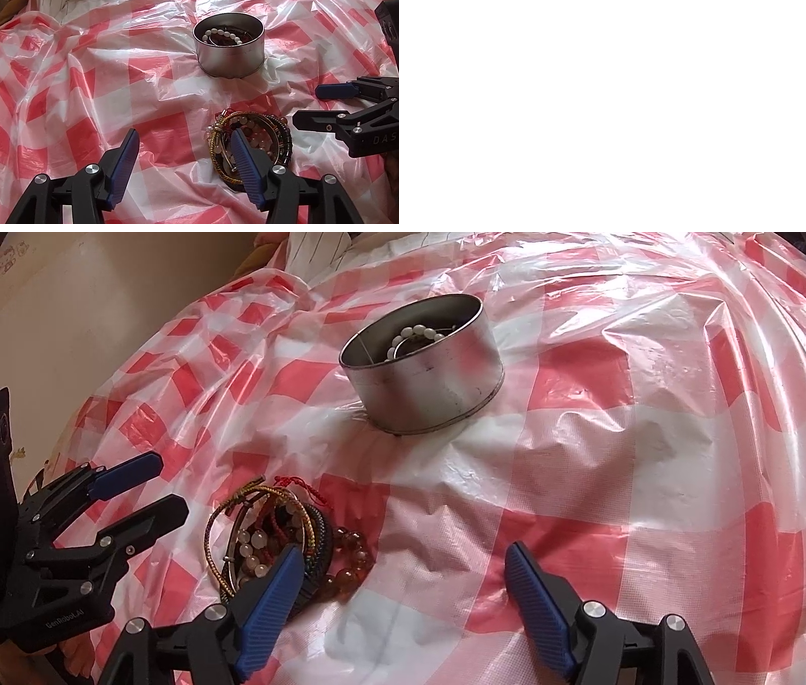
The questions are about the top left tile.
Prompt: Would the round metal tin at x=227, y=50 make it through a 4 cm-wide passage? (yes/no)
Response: no

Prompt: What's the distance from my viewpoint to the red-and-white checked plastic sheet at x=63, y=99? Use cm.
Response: about 22.2 cm

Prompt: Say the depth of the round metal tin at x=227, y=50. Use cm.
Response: about 21.2 cm

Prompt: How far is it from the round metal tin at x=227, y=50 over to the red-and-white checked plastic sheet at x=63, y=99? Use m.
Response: about 0.228 m

